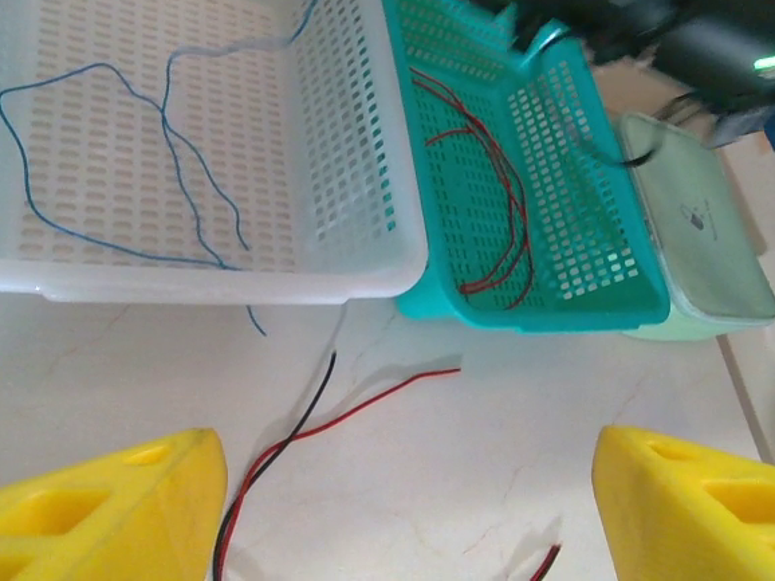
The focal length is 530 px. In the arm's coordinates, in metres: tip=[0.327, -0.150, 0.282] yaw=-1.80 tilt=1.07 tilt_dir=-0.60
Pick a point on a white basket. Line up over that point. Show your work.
White basket: pixel (296, 128)
Going straight down, the gripper lands at: (147, 519)
Gap right in the image ≈ 0.051 m
Gap up in the image ≈ 0.293 m
Image right, in the arm's axes = (cos(yaw), sin(yaw)) = (cos(-1.80), sin(-1.80)) = (-0.227, -0.974)
Image up, in the arm's axes = (-sin(yaw), cos(yaw)) = (0.974, -0.227)
Move = gap right * image right + gap up * image up = 0.051 * (-0.227, -0.974) + 0.293 * (0.974, -0.227) = (0.274, -0.116) m
Goal = tip + move = (0.327, -0.150) + (0.274, -0.116) = (0.601, -0.266) m
Length of the move = sqrt(0.274^2 + (-0.116)^2) = 0.298 m
Already lined up (within 0.02 m)? 0.298 >= 0.02, so no
